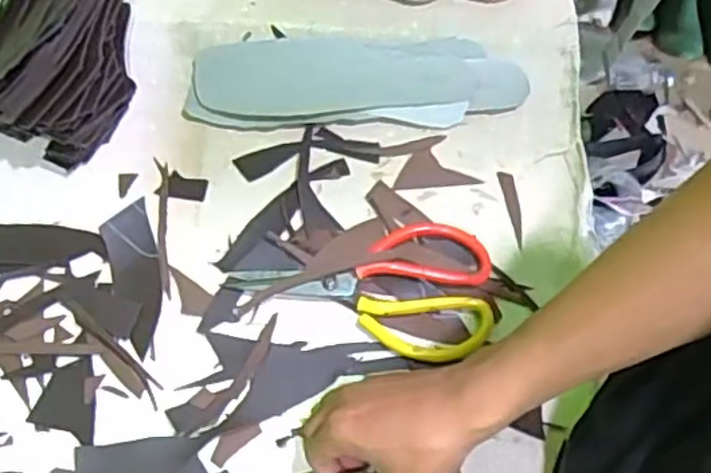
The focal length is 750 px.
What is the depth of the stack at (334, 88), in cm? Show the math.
Edges: (189, 83), (528, 83)
Actual size ≈ 30.8 cm
Size in the image = 528 − 189 = 339 px
Depth = focal length × actual size ÷ size in the image = 750 × 30.8 ÷ 339 = 68.1 cm
